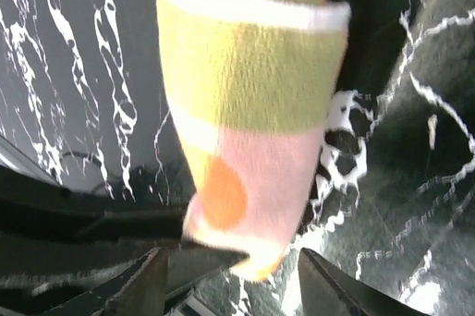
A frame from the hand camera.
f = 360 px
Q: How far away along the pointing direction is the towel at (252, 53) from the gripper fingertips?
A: 0.016 m
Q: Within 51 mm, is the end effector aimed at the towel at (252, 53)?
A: no
